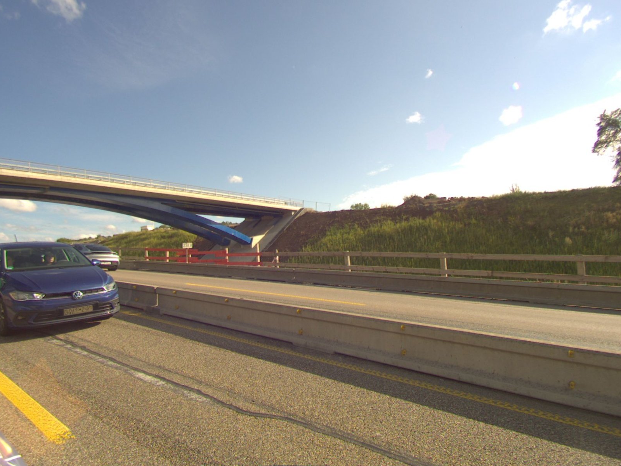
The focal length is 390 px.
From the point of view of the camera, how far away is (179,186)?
47.9 m

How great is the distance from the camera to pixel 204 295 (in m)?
10.0

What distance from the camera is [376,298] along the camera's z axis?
1001cm

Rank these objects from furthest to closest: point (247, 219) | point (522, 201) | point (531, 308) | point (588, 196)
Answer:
point (247, 219) > point (522, 201) > point (588, 196) > point (531, 308)

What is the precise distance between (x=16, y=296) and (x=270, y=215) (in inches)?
2308

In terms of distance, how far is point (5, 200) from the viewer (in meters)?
40.2

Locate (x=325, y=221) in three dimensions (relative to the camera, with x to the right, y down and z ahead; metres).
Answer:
(2.24, -1.80, 61.33)

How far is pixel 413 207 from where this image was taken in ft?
180

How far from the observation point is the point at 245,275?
53.1 ft

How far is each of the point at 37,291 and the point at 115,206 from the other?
143 feet

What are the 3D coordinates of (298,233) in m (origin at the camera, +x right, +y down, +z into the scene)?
(-1.90, 0.05, 60.22)

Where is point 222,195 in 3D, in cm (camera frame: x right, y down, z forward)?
(-1242, -508, 5369)

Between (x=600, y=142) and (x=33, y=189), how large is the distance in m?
71.7

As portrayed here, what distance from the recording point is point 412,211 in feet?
175

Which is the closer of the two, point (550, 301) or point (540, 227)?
point (550, 301)

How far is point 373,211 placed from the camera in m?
58.6

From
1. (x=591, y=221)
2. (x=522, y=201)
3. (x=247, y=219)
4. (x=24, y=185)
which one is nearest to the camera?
(x=24, y=185)

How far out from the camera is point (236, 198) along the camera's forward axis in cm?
5579

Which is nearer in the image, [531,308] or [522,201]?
[531,308]

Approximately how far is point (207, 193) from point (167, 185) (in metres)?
6.22

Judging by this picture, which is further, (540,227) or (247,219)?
(247,219)

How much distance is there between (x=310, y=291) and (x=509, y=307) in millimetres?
5140

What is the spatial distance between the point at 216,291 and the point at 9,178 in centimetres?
3344
